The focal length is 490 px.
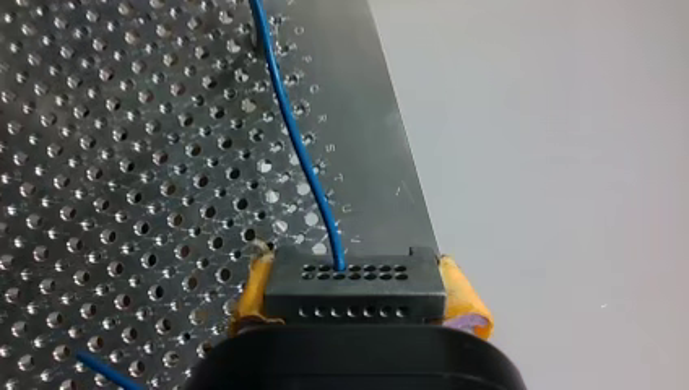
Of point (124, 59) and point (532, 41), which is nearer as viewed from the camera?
point (124, 59)

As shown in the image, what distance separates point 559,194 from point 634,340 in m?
0.104

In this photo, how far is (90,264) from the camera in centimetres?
29.3

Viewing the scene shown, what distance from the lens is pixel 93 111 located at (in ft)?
0.994

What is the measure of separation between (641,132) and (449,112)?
0.130m

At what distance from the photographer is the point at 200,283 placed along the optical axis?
295 mm

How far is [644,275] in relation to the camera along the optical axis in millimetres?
319

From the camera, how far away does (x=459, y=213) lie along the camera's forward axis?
31.4 cm

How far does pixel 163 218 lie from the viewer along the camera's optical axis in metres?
0.298

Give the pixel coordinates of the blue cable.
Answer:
[296, 147]

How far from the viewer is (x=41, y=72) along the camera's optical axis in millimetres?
304

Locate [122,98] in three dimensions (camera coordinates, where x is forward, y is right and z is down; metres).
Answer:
(0.305, -0.139, -0.069)

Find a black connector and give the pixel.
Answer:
(355, 299)

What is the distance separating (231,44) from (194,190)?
0.318 feet

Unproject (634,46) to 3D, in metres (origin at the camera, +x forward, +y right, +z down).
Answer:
(0.334, 0.196, -0.111)

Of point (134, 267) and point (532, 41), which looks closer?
point (134, 267)

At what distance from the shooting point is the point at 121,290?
292 mm
